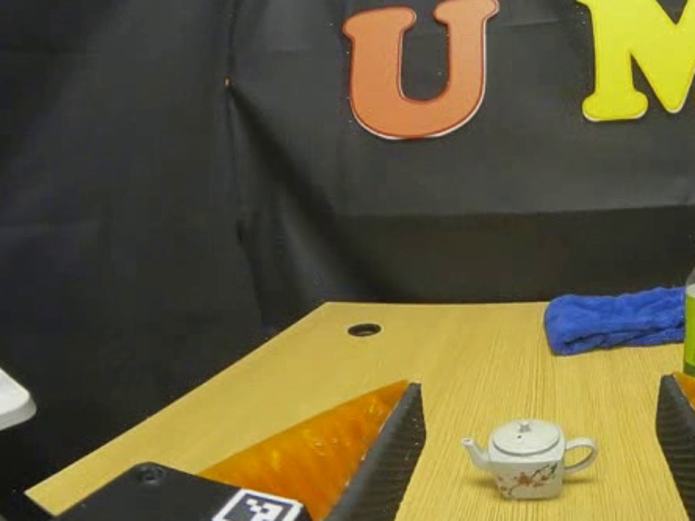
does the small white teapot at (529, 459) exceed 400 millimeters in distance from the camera no
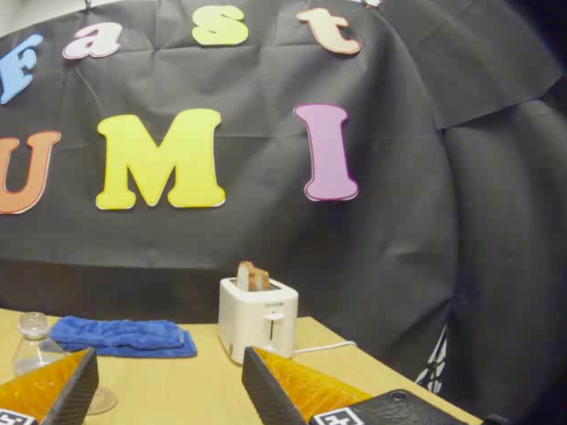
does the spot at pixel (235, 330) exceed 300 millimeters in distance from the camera yes
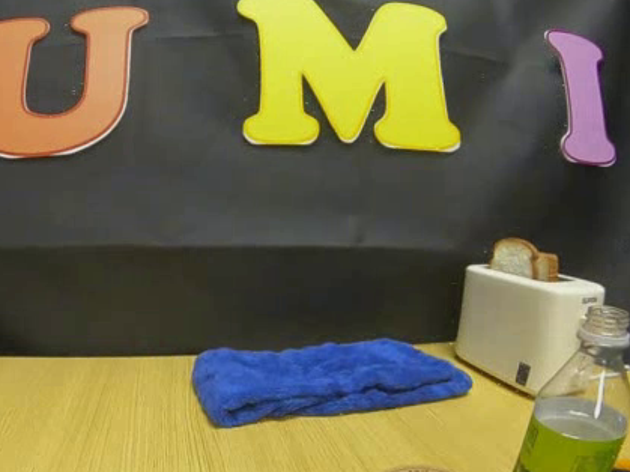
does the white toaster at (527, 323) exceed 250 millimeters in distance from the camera yes
